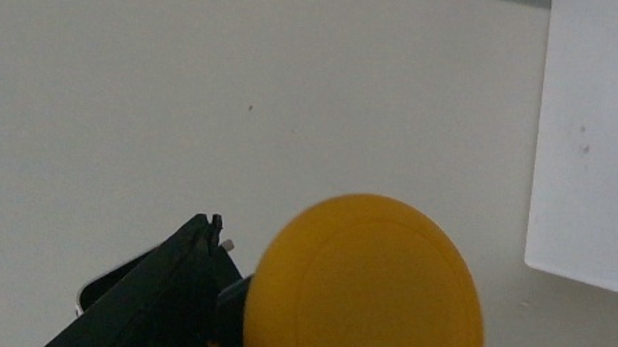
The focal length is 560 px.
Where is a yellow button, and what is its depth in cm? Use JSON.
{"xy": [364, 322], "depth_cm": 7.7}
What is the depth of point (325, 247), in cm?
8.0
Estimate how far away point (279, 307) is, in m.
0.077
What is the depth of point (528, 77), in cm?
83.4
